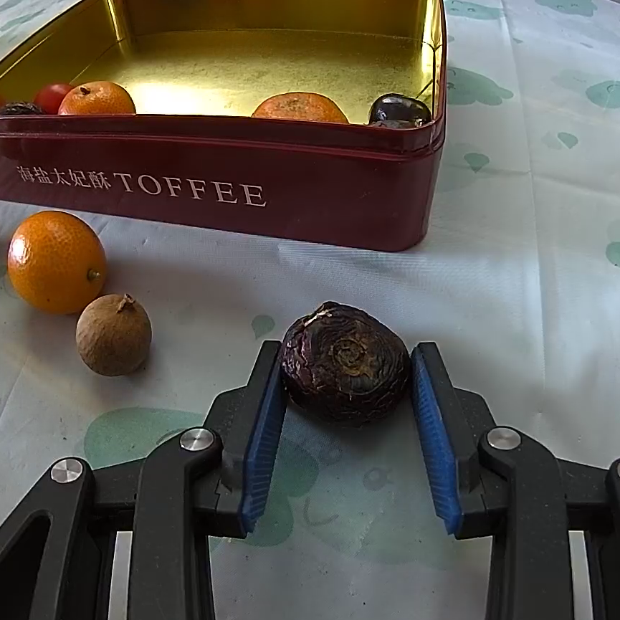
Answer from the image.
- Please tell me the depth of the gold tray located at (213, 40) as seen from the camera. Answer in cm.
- 26.8 centimeters
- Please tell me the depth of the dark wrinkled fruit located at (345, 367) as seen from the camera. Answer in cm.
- 10.8 centimeters
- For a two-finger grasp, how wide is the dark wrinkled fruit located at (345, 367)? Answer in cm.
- 3.4 centimeters
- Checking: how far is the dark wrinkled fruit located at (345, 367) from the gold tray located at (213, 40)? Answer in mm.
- 251 millimeters
